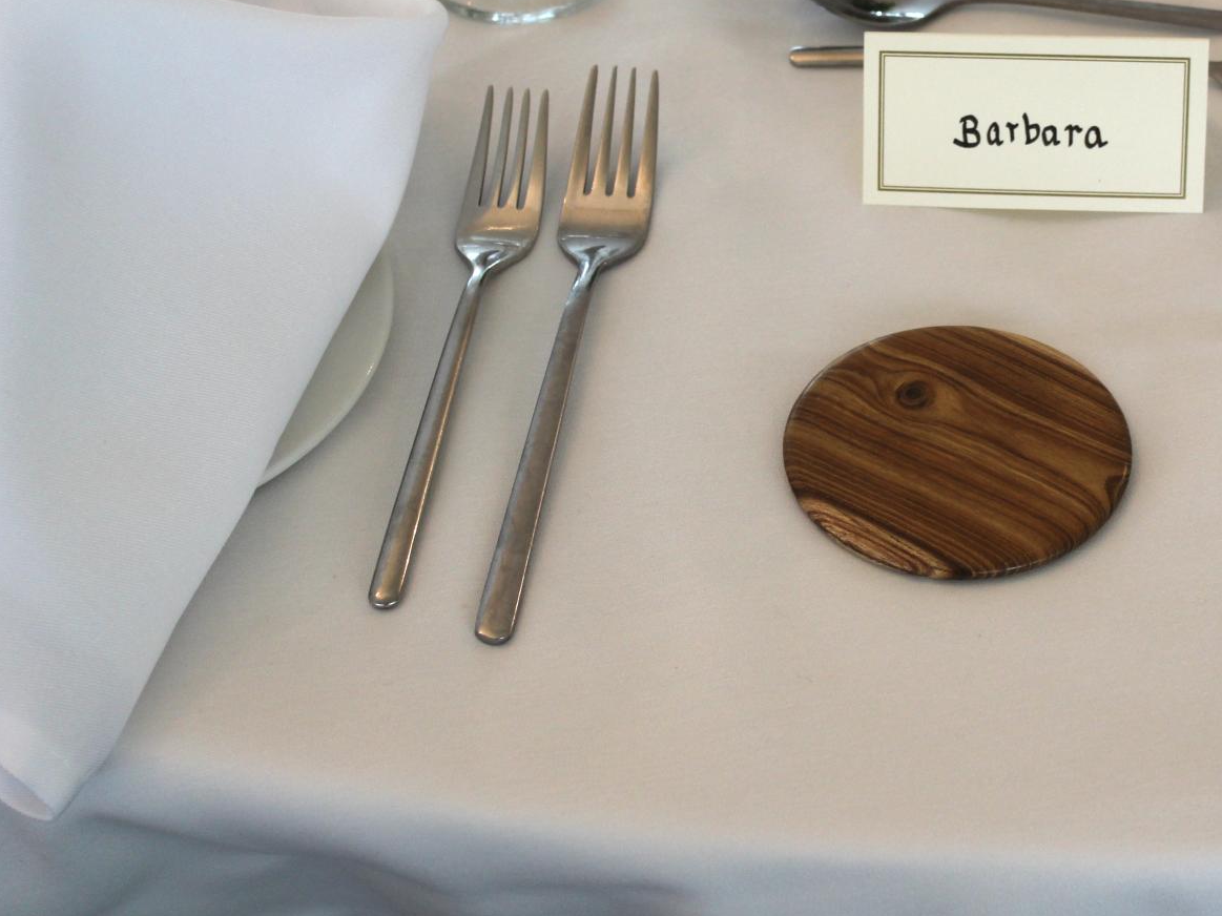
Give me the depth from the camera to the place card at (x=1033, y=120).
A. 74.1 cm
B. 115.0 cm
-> A.
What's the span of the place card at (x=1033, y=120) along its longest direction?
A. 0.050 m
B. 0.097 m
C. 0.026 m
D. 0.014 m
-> B.
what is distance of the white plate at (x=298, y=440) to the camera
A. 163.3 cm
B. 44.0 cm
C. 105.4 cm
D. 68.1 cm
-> D.
